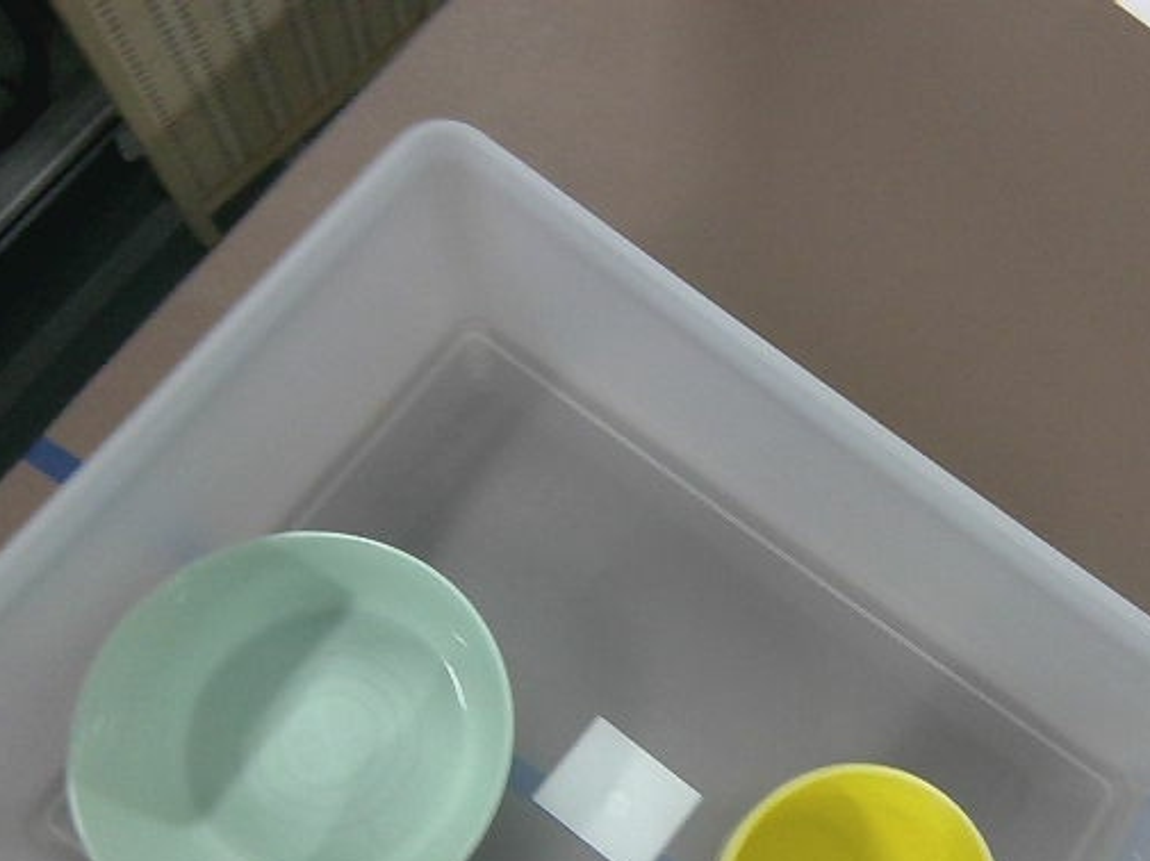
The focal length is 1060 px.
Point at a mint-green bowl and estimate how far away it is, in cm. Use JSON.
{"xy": [294, 745], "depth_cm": 34.2}
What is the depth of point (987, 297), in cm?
41.1
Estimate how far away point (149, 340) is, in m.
0.365
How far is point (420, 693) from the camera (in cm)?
35.0
